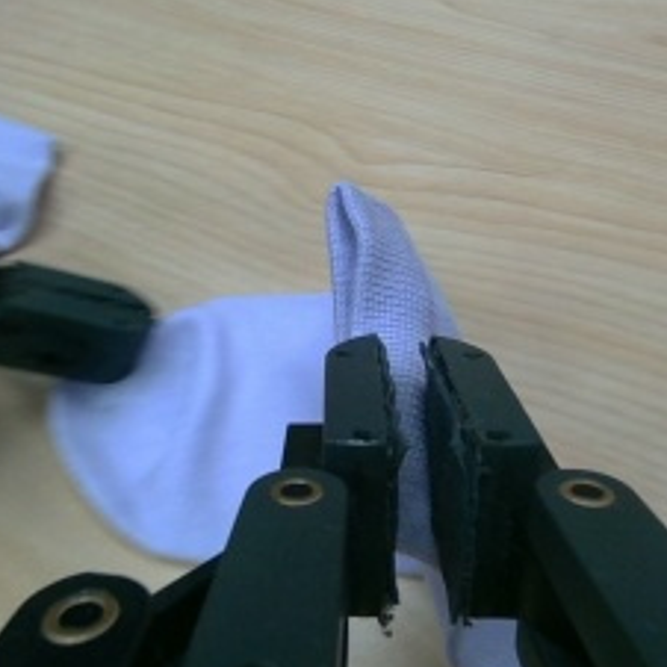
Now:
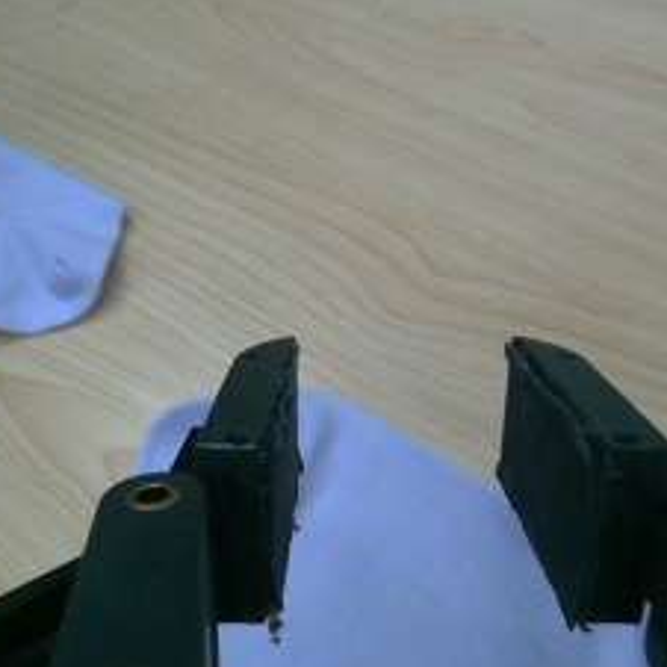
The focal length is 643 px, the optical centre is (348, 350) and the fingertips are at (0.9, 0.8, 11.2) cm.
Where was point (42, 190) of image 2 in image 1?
out of view
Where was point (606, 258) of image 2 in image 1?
[528, 126]
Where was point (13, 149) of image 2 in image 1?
out of view
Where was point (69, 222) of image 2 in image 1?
out of view
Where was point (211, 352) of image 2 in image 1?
[141, 259]
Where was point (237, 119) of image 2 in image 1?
[162, 53]
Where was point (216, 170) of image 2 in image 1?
[141, 99]
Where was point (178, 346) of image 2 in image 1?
[110, 258]
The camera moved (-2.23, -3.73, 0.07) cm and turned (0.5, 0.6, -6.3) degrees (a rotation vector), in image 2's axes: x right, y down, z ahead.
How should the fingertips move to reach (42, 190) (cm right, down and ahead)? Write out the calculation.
Same point in image 1: out of view, so can't triangulate
Depth ≈ 25.4 cm
Right of the camera = (x - centre x) × depth / focal length = (42 - 348) × 25.4 / 643 = -12.1 cm
Down from the camera = (y - centre y) × depth / focal length = (190 - 350) × 25.4 / 643 = -6.3 cm
Offset = (right, down, depth) - fingertips = (-12.1, -6.3, 25.4) - (0.9, 0.8, 11.2) = (-13.0, -7.1, 14.2) cm
Is that point where the fingertips would close? no
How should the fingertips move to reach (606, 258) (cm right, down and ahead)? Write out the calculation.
Same point in image 1: (528, 126)
Lens distortion: small
Without the rotation = (528, 126) rotated by (-0.5, -0.6, 6.3) degrees = (543, 154)
Parallax in y = 154 - 258 = -104 px
Pixels from centre = 154 - 350 = -196 px
Depth = (focal length × move down - pixels from centre × move ahead) / parallax = (643 × (-3.73) - (-196) × 0.07) / (-104) = (-2398.39 - (-13.72)) / (-104) = -2384.67 / (-104) = 22.9 cm
Right of the camera = (x - centre x) × depth / focal length = (606 - 348) × 22.9 / 643 = 9.2 cm
Down from the camera = (y - centre y) × depth / focal length = (258 - 350) × 22.9 / 643 = -3.3 cm
Offset = (right, down, depth) - fingertips = (9.2, -3.3, 22.9) - (0.9, 0.8, 11.2) = (8.3, -4.1, 11.7) cm
Is that point where the fingertips would close? no
